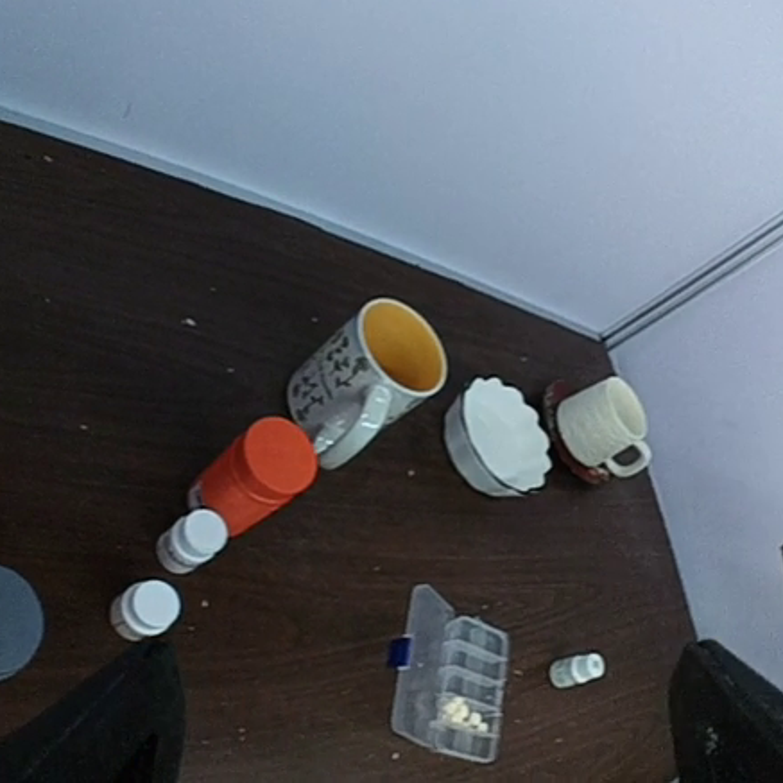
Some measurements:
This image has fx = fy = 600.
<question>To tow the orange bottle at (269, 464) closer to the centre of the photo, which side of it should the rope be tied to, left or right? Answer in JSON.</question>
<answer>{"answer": "right"}</answer>
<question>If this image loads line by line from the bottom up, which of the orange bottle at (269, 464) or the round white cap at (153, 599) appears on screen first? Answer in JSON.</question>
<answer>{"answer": "the round white cap"}</answer>
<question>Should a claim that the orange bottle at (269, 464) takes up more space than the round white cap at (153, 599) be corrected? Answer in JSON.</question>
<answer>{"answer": "no"}</answer>
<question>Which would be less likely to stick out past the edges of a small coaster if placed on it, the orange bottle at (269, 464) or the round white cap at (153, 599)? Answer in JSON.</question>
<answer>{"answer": "the round white cap"}</answer>
